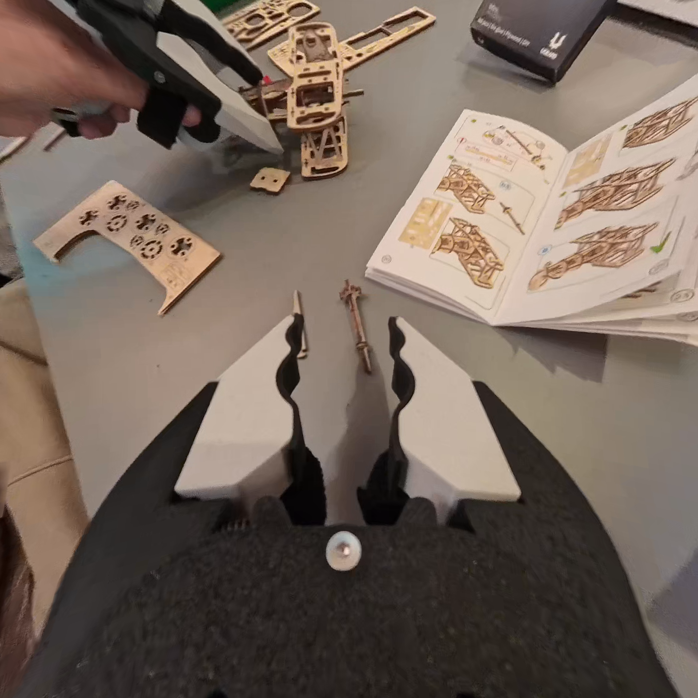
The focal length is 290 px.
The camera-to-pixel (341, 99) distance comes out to 22 centimeters.
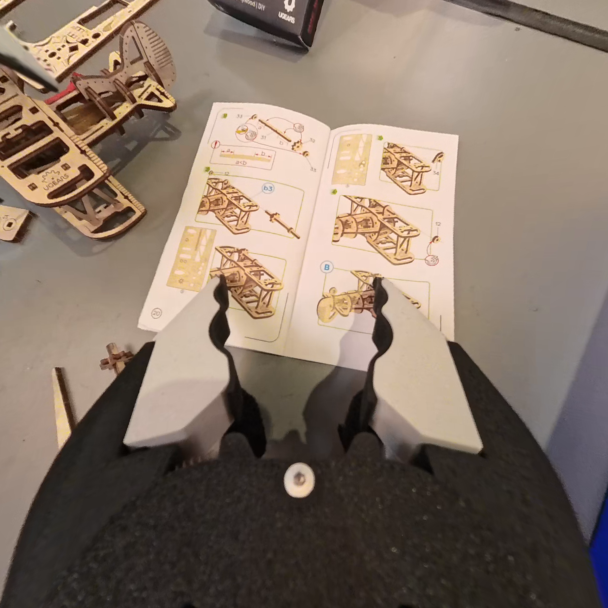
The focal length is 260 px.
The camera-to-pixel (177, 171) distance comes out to 19 centimeters.
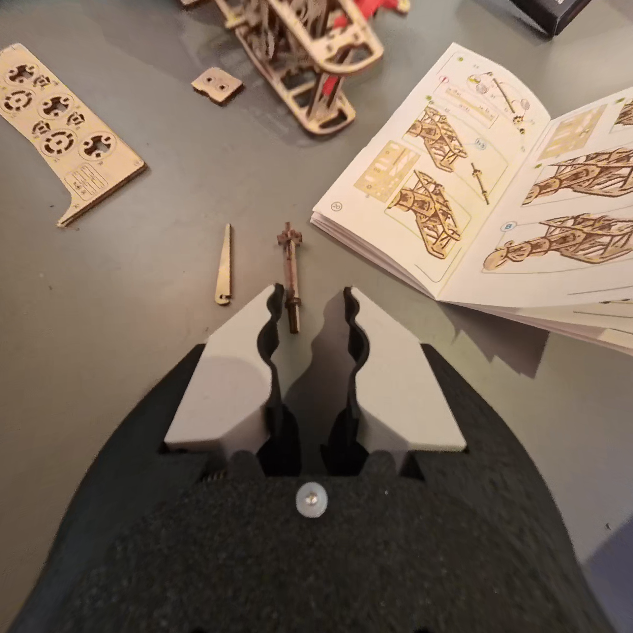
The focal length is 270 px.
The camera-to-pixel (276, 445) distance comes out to 13 centimeters.
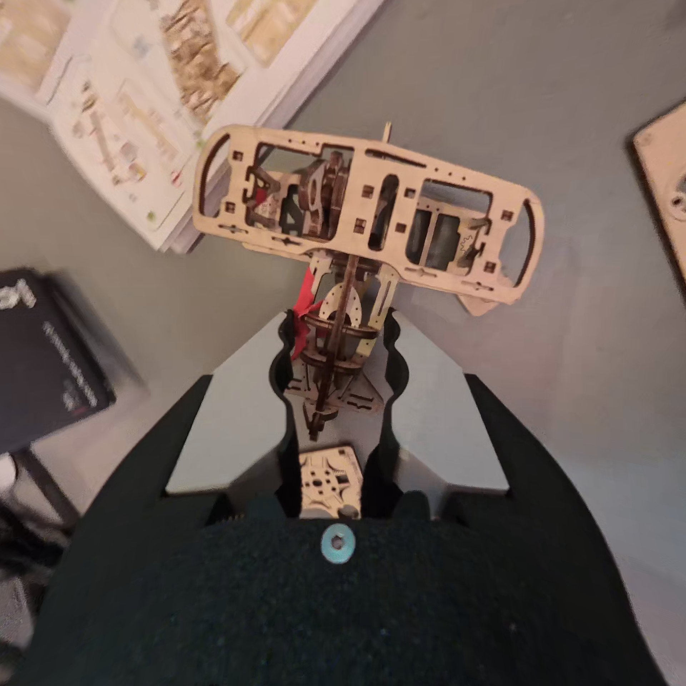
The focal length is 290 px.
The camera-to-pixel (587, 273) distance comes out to 14 centimeters.
